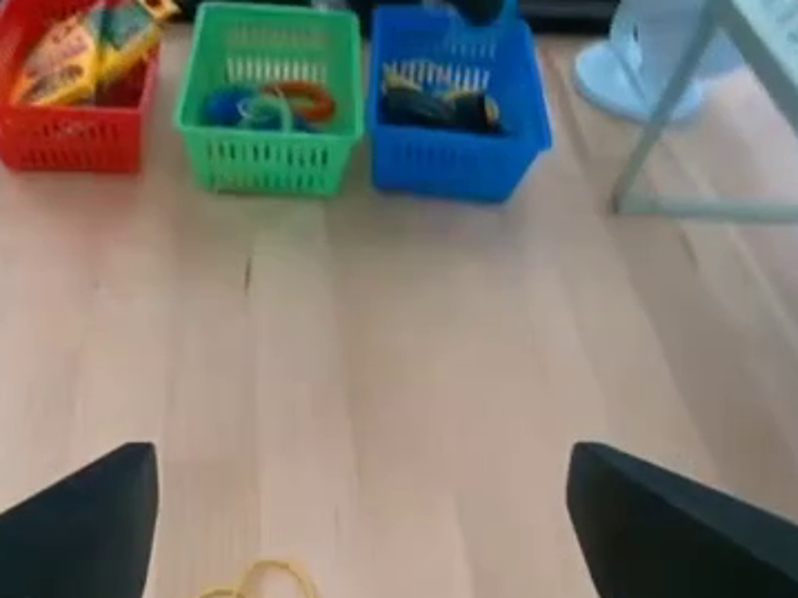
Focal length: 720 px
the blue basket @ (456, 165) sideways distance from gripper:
Right: 8.5 cm
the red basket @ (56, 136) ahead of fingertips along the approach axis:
37.5 cm
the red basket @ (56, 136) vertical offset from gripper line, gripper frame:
Up: 2.3 cm
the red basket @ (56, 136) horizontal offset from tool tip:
Left: 16.7 cm
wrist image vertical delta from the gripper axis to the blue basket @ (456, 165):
Up: 0.5 cm
